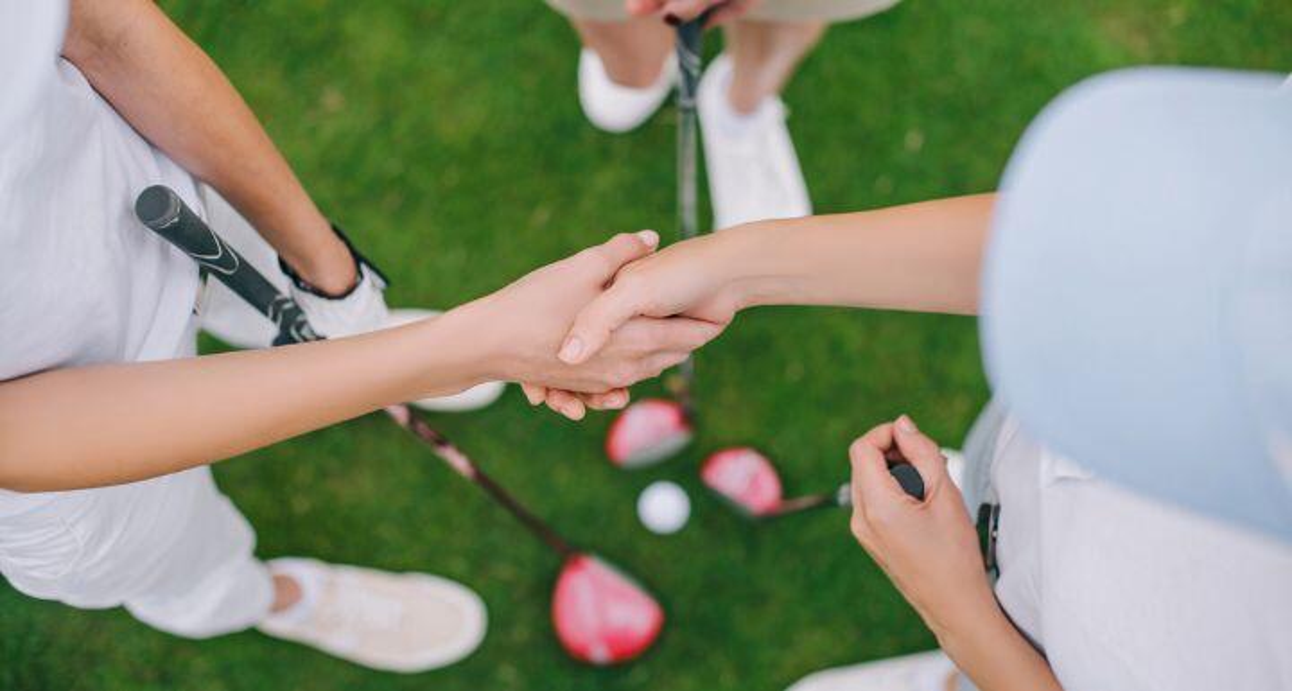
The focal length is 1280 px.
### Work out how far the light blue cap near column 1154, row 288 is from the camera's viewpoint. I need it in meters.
0.585 m.

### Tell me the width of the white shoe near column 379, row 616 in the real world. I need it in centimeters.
9.0 cm.

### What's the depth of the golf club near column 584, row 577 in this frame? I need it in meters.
1.205 m.

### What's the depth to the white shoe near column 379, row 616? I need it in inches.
48.0 in.

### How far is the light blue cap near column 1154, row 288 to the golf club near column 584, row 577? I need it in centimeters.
72.7 cm.

